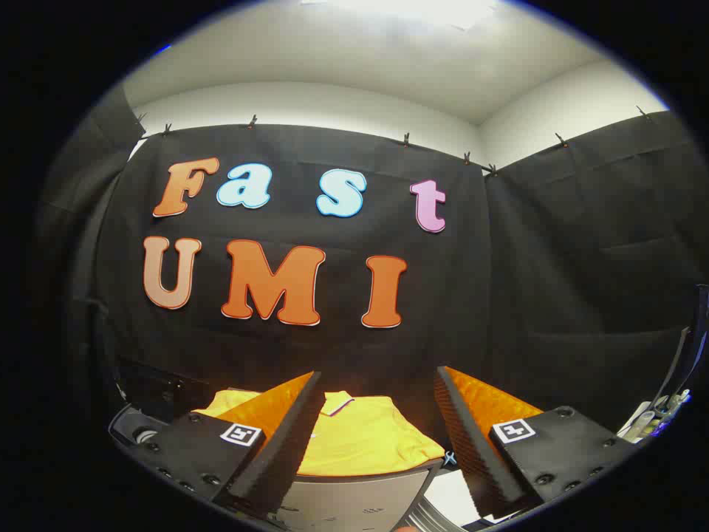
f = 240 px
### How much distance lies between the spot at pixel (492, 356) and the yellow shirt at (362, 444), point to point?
About 0.910 m.

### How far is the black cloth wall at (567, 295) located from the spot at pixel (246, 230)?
About 1.275 m.

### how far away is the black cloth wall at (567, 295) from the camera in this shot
About 0.642 m.

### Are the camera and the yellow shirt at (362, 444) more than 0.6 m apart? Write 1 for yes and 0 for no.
0

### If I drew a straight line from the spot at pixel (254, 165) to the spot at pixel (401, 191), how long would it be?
About 0.696 m.

